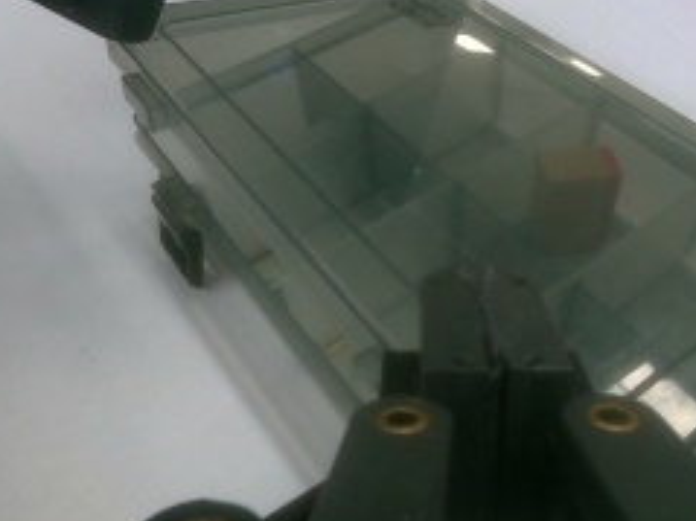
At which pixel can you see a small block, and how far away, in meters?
(575, 196), 0.192 meters

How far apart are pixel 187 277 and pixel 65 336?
0.151 feet

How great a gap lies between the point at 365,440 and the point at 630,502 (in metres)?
0.027

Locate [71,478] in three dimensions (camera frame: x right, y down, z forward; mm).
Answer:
(-80, 64, 191)

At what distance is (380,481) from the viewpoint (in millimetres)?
60

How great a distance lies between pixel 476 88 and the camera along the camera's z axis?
23.5 cm

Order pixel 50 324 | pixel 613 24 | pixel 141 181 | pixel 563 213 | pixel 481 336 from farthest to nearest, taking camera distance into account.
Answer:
1. pixel 613 24
2. pixel 141 181
3. pixel 50 324
4. pixel 563 213
5. pixel 481 336

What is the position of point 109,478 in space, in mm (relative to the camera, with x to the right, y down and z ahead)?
(-68, 63, 189)

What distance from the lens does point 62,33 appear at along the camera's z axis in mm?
349

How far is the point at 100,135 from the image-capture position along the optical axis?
0.292 meters

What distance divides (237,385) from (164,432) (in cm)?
2.5

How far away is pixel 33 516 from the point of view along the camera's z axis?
0.606 feet

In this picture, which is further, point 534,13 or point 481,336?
point 534,13

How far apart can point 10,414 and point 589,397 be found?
193 millimetres

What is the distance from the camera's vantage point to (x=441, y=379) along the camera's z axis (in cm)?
7.7

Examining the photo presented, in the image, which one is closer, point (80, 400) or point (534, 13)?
point (80, 400)

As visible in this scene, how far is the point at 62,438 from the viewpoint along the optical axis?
19.9 centimetres

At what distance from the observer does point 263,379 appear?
204 millimetres
